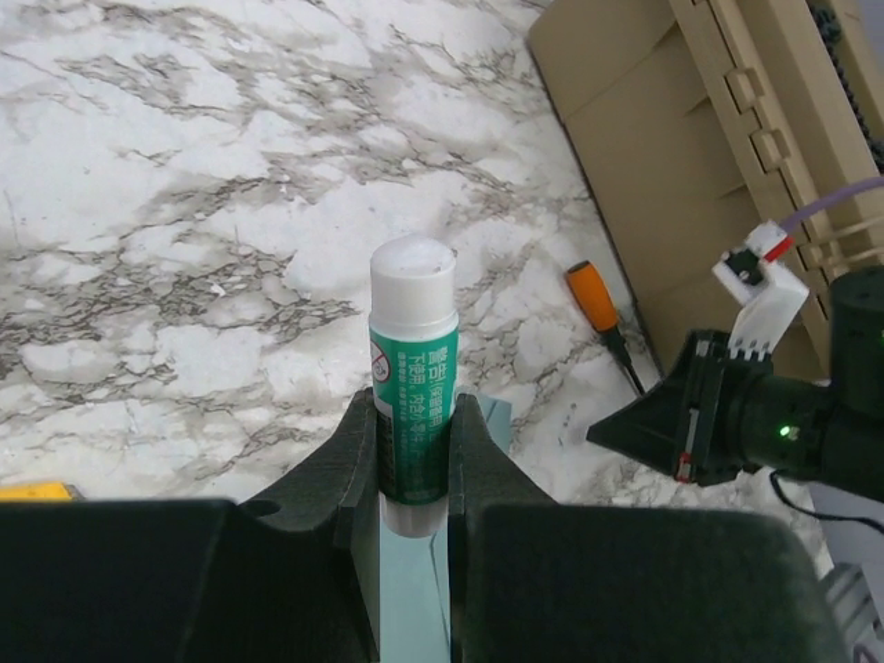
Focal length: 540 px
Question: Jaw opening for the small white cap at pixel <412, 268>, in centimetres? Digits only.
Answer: 1.6

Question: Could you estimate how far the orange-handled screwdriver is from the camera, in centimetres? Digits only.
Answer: 48.7

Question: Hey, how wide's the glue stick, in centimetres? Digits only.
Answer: 1.8

